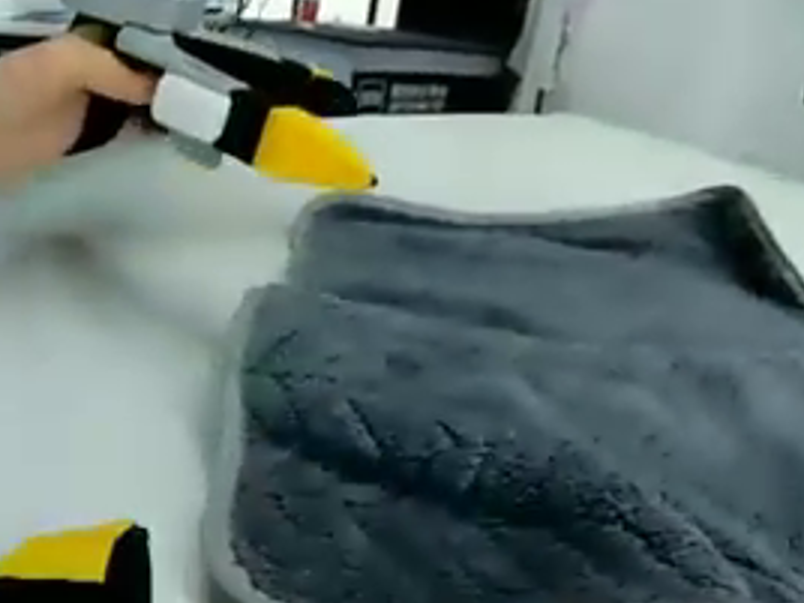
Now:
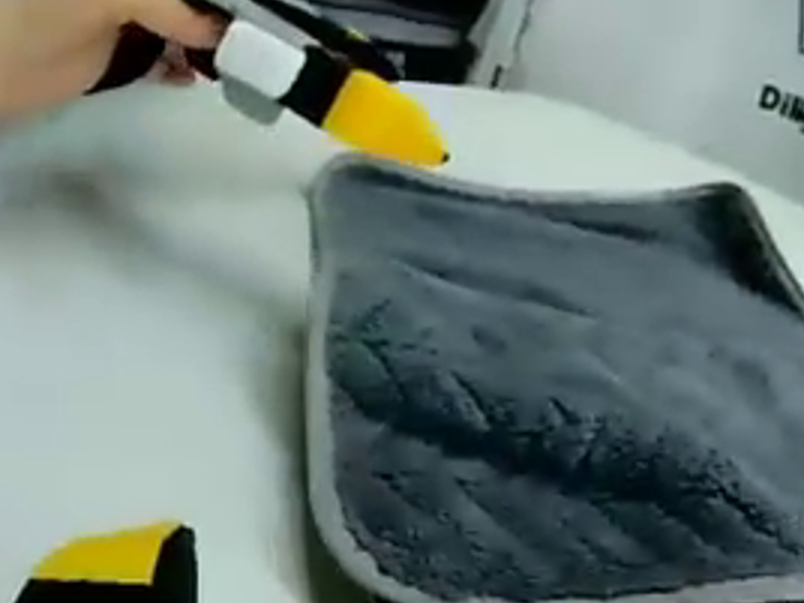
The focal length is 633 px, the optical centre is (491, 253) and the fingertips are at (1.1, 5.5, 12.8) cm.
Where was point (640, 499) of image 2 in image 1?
[532, 524]
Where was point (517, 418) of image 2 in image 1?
[403, 443]
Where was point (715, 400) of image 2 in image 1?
[665, 415]
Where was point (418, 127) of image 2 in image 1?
[346, 157]
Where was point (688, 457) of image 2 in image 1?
[582, 481]
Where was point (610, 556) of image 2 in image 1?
[488, 582]
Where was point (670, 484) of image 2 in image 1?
[564, 509]
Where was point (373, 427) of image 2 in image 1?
[280, 453]
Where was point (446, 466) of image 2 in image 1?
[339, 490]
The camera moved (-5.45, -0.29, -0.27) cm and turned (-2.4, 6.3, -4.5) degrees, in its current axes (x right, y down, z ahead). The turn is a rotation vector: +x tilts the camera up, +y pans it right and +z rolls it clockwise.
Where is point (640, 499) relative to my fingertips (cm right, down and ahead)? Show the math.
Match in image 1: (532, 524)
Lens distortion: noticeable, but triangulation still works here
Corrected for the turn = (532, 524) rotated by (2.4, -6.3, 4.5) degrees = (442, 493)
Parallax in x = 442 − 640 = -198 px
Pixels from centre = 442 − 491 = -49 px
Depth = (focal length × move right − pixels from centre × move ahead) / parallax = (633 × (-5.45) − (-49) × (-0.27)) / (-198) = (-3449.85 − 13.23) / (-198) = -3463.08 / (-198) = 17.5 cm
Right of the camera ≈ 4.5 cm
Down from the camera ≈ 7.4 cm
Offset = (right, down, depth) − fingertips = (4.5, 7.4, 17.5) − (1.1, 5.5, 12.8) = (3.4, 1.9, 4.7) cm
If I closed now, would that point be between the fingertips? no
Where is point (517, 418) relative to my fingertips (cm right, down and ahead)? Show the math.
Match in image 1: (403, 443)
Lens distortion: small
Corrected for the turn = (403, 443) rotated by (2.4, -6.3, 4.5) degrees = (318, 408)
Parallax in x = 318 − 517 = -199 px
Pixels from centre = 318 − 491 = -173 px
Depth = (focal length × move right − pixels from centre × move ahead) / parallax = (633 × (-5.45) − (-173) × (-0.27)) / (-199) = (-3449.85 − 46.71) / (-199) = -3496.56 / (-199) = 17.6 cm
Right of the camera = (x − centre x) × depth / focal length = (517 − 491) × 17.6 / 633 = 0.7 cm
Down from the camera = (y − centre y) × depth / focal length = (418 − 253) × 17.6 / 633 = 4.6 cm
Offset = (right, down, depth) − fingertips = (0.7, 4.6, 17.6) − (1.1, 5.5, 12.8) = (-0.4, -0.9, 4.8) cm
If I closed now, would that point be between the fingertips? no
